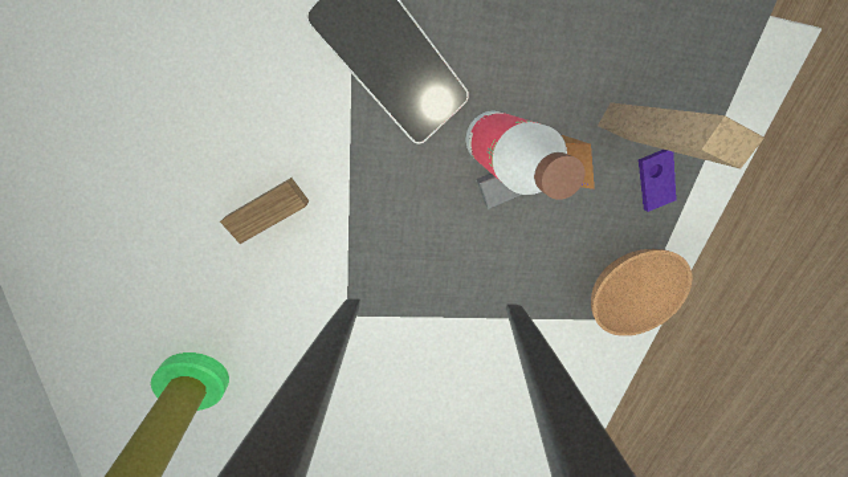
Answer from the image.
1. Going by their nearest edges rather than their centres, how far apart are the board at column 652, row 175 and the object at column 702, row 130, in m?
About 0.032 metres.
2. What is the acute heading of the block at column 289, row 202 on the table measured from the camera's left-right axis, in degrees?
About 28 degrees.
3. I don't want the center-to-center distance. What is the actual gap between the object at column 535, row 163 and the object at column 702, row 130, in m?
About 0.096 metres.
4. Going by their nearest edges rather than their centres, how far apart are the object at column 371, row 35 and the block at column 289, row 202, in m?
About 0.124 metres.
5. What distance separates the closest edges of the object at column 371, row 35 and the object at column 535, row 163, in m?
About 0.020 metres.
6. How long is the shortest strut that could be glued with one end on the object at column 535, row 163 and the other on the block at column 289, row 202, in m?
About 0.189 metres.
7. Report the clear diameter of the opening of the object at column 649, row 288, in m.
About 0.125 metres.
